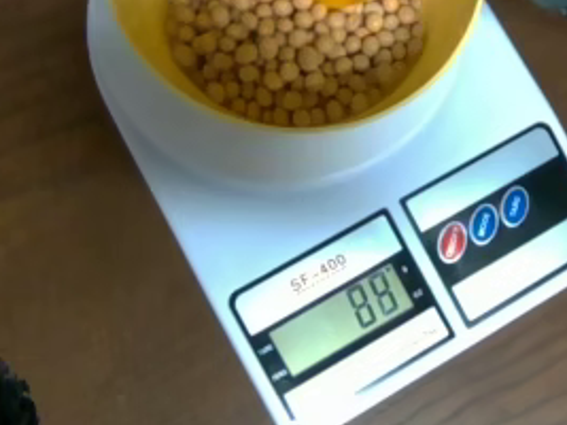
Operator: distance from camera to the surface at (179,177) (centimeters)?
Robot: It's roughly 25.7 cm from the lens.
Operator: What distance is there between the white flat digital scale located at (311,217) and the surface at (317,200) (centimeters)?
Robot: Straight line: 0.7 cm.
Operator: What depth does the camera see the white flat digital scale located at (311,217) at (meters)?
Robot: Close to 0.255 m.
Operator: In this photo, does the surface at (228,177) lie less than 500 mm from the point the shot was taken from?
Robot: Yes.
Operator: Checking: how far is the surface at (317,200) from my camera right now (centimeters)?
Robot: 25.5 cm.
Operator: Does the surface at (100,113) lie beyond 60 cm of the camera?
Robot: No.
